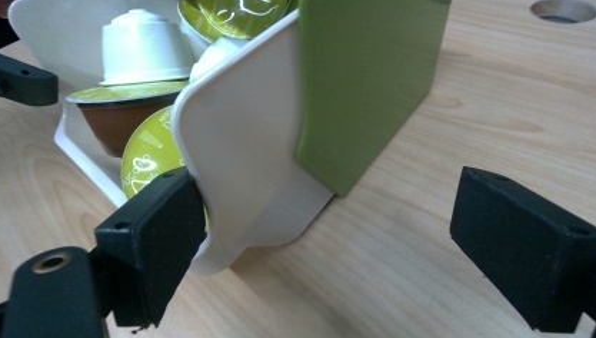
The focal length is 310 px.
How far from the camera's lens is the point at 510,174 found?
0.182 m

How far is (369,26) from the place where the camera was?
122 millimetres

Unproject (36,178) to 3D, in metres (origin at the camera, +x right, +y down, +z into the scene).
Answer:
(-0.201, 0.007, 0.236)

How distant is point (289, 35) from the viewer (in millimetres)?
83

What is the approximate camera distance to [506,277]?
7.5cm

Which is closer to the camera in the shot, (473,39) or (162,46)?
(162,46)

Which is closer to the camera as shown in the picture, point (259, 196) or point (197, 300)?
point (259, 196)

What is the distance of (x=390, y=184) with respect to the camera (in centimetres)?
18.8

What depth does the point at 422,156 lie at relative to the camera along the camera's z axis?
0.198 meters

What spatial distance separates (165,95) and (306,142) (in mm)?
62

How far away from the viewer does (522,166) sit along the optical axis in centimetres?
18.3

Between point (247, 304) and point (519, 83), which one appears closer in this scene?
point (247, 304)

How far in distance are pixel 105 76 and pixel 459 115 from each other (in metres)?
0.221

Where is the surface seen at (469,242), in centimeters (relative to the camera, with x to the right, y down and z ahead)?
(4.9, 2.1, 8.8)

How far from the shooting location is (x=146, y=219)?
0.064 m

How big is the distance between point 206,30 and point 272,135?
95mm

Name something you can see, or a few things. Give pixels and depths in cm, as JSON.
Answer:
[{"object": "tray wall", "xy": [239, 156], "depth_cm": 8.9}]

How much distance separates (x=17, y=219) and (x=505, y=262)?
27.9 cm
